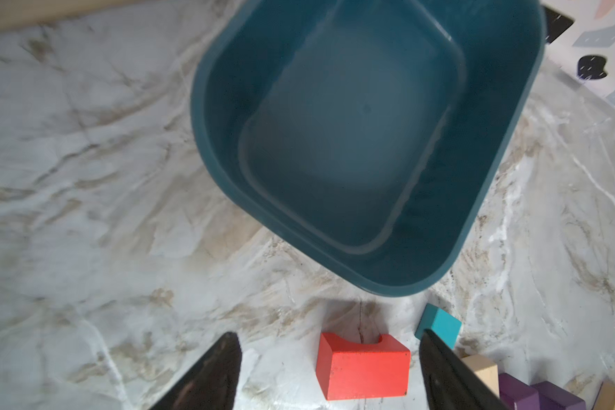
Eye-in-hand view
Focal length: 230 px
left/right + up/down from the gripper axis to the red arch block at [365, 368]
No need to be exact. right by 2 centimeters, down by 7 centimeters
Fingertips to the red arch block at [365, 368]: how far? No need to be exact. 8 centimeters
